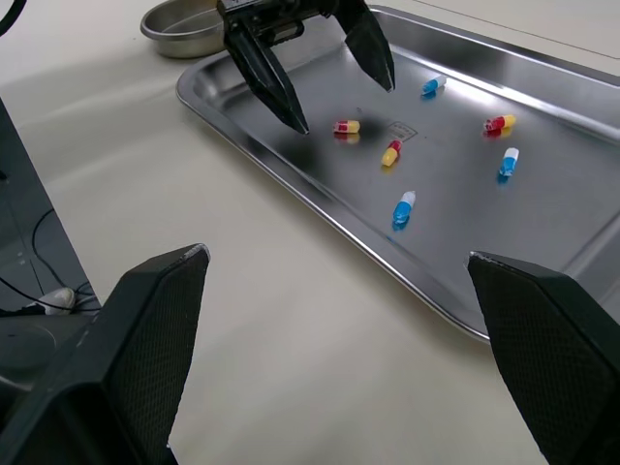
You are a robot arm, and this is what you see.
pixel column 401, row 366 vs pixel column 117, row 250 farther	pixel column 117, row 250
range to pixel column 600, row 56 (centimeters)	30
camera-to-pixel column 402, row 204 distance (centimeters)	20
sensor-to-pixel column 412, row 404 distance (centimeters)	14
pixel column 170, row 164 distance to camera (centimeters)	26
